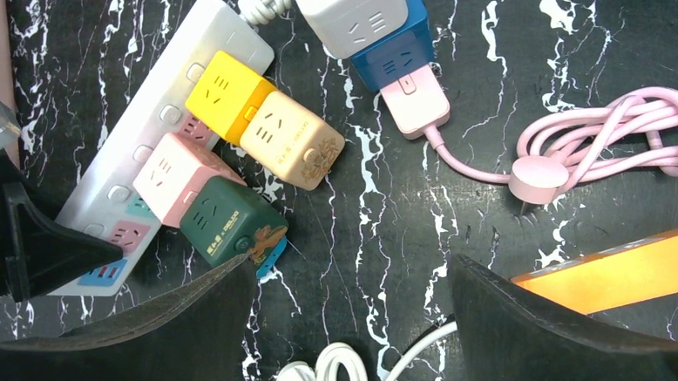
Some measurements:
**In Hebrew reading order, which of the orange block at (x=668, y=263) or the socket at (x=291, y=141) would be read first?
1) the orange block
2) the socket**
1

**From this camera angle, which side of the socket should you avoid searching to find the orange block at (x=668, y=263): right or left?
1) left
2) right**
1

